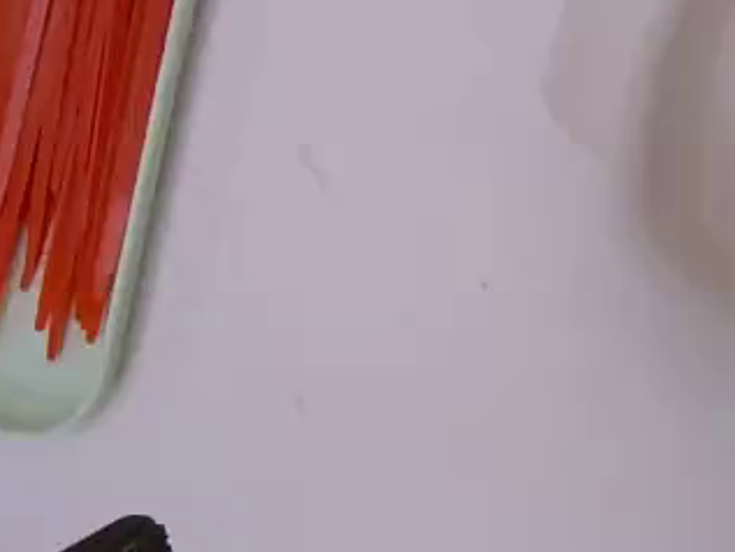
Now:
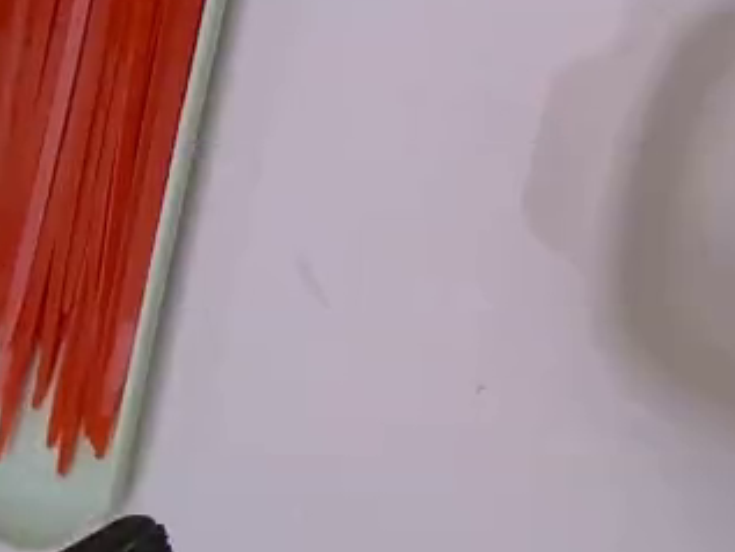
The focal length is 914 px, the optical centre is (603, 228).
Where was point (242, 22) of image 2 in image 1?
out of view
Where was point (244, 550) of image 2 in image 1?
[240, 441]
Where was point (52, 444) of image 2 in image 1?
[41, 327]
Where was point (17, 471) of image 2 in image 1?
[5, 354]
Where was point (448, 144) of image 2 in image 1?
[462, 28]
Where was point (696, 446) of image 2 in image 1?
[709, 350]
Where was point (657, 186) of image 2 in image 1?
[681, 80]
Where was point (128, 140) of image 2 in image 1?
[121, 10]
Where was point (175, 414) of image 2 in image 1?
[169, 300]
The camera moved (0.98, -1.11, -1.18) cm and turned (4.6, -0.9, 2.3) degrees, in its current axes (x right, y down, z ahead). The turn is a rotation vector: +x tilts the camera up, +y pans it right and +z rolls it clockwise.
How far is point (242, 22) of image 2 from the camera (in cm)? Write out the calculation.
Same point in image 1: out of view, so can't triangulate
Depth ≈ 33.0 cm
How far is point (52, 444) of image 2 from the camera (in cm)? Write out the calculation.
Same point in image 1: (41, 327)
Lens distortion: too large to triangulate
Depth ≈ 33.3 cm
